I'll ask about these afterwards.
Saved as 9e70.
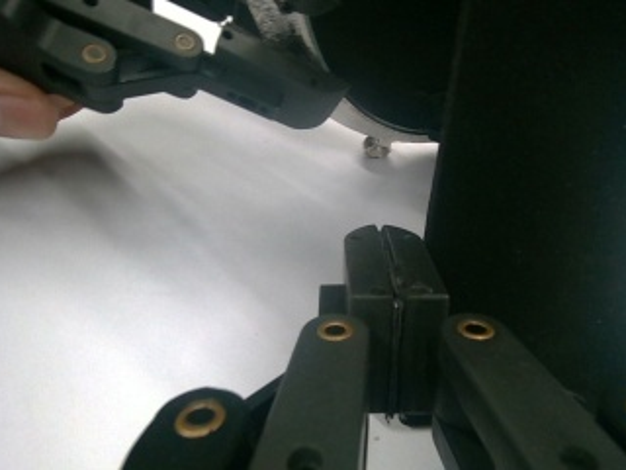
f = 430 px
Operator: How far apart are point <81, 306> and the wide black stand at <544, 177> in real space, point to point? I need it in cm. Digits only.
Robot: 15.5
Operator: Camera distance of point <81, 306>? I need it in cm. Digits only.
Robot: 15.8
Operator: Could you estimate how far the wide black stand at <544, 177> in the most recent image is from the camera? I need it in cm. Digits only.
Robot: 8.4
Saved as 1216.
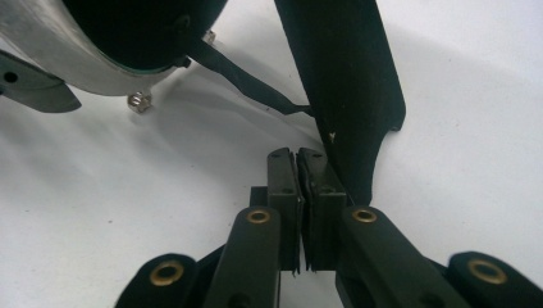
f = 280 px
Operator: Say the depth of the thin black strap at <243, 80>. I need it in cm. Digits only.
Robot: 15.1
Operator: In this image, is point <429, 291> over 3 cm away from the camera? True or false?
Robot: true
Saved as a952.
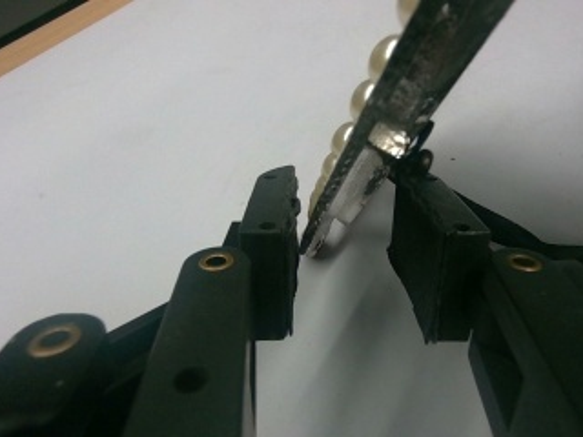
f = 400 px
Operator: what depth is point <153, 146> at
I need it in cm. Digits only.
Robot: 20.6
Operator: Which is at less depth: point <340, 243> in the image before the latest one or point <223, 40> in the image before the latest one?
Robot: point <340, 243> in the image before the latest one
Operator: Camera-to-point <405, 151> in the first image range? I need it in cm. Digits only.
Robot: 19.0
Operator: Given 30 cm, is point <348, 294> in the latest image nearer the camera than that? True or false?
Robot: true
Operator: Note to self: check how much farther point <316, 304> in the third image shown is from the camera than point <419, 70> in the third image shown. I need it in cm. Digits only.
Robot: 7.2
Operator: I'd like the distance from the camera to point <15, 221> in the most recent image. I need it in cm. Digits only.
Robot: 18.9
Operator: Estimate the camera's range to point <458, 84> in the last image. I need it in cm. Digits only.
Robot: 19.8
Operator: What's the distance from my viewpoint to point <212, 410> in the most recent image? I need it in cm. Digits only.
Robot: 4.8
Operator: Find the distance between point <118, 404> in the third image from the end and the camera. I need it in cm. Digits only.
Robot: 13.3
